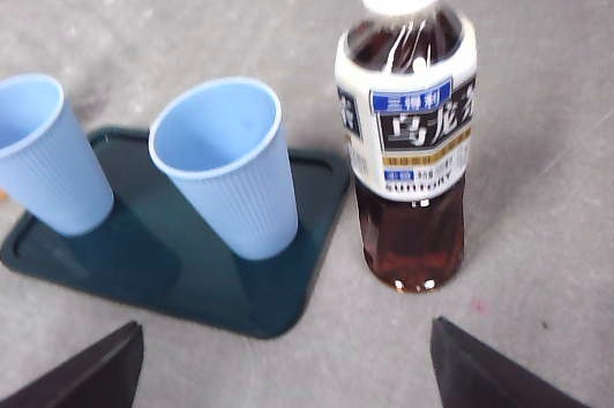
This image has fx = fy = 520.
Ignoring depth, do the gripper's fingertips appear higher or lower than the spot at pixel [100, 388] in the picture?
higher

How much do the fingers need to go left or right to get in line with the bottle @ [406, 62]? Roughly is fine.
47 millimeters right

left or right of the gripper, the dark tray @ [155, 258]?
left

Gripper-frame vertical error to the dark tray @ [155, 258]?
106 millimeters down

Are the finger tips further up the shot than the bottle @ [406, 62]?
no

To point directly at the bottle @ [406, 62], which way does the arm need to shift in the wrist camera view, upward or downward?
up

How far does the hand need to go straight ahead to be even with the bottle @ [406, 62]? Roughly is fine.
roughly 110 millimeters

